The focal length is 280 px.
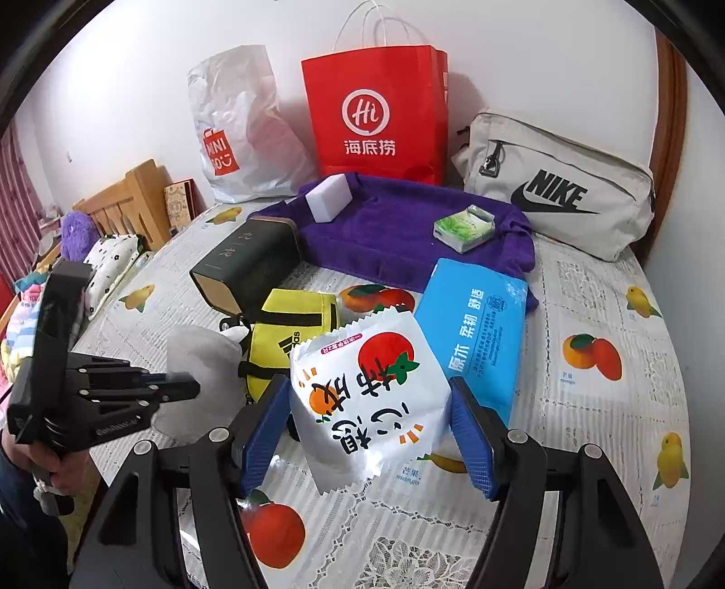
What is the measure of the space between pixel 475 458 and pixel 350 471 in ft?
0.16

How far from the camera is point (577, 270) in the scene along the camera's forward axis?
30.7cm

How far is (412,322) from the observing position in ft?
0.39

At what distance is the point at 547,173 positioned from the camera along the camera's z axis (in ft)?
1.03

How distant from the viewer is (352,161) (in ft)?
1.50

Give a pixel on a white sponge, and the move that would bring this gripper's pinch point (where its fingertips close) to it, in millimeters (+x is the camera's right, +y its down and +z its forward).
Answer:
(329,200), offset (-60, -199, 266)

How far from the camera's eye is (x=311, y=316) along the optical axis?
0.763 ft

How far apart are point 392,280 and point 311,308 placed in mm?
109

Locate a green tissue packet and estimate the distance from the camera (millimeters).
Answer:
(463,227), 340 millimeters

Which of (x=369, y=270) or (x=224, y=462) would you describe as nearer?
(x=224, y=462)

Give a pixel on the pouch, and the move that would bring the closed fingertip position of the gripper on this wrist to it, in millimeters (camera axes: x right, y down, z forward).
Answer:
(200, 358), offset (-143, 6, 72)

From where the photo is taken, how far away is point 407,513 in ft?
0.51

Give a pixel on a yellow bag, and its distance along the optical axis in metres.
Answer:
(290, 326), 0.229 metres

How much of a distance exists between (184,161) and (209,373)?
87.1 centimetres

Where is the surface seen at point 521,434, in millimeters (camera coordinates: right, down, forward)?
(48, 40, 72)

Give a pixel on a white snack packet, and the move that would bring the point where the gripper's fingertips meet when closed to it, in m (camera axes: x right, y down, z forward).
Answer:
[376,399], offset (0.002, -0.002, -0.027)

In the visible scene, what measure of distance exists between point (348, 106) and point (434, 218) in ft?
0.80

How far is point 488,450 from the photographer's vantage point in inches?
2.65

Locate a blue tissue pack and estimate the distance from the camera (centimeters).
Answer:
(476, 326), 18.9 centimeters

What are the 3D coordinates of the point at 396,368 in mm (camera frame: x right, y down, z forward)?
(11, 23, 107)

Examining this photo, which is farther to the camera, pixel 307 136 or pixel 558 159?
pixel 307 136

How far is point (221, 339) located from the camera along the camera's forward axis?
0.21 m

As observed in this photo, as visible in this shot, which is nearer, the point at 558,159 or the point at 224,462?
the point at 224,462
